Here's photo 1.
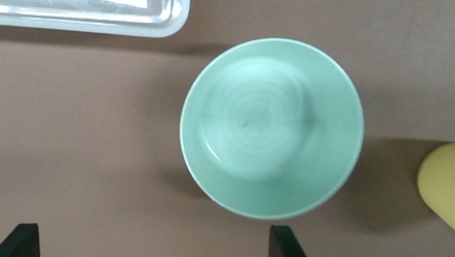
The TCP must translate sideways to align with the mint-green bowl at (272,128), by 81 mm to the right.
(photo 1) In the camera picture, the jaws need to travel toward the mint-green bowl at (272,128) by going up.
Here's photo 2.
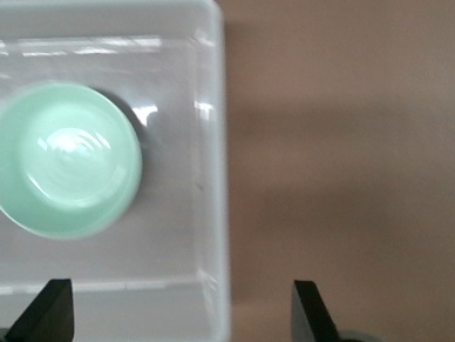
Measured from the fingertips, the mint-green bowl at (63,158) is 260 mm away.
